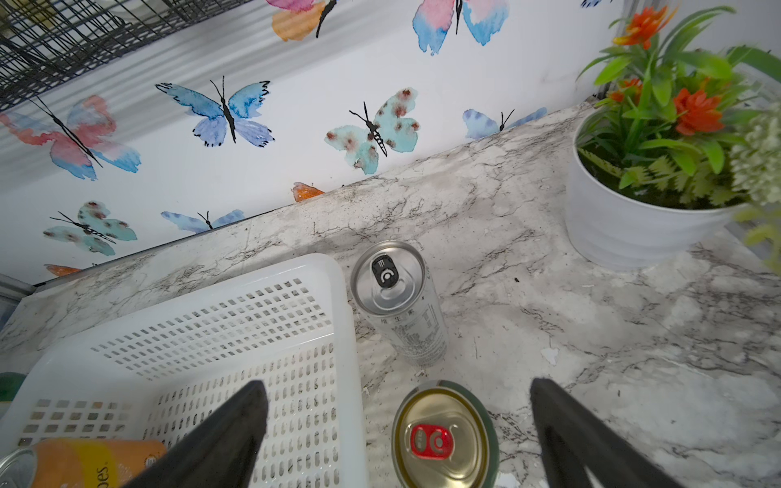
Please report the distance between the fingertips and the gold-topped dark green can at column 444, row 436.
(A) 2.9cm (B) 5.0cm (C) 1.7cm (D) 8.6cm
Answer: D
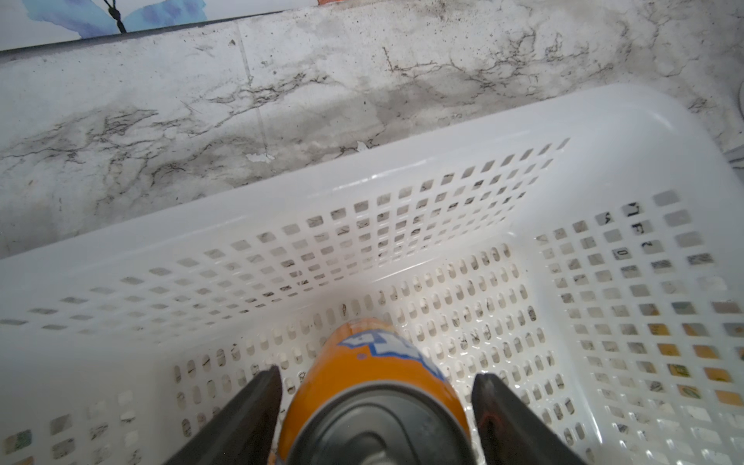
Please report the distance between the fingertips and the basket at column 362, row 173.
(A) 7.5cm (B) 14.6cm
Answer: A
